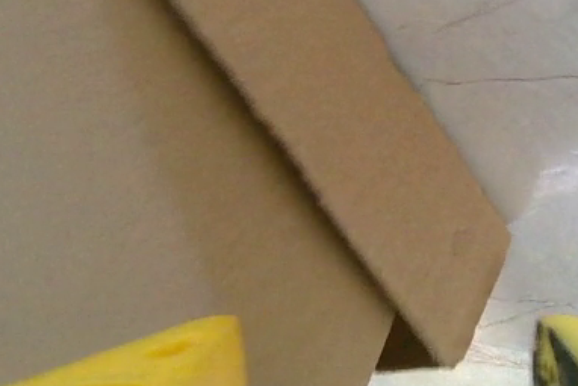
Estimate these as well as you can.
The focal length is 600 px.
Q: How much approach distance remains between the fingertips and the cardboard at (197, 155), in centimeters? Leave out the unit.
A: 4.4
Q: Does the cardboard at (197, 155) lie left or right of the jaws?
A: left
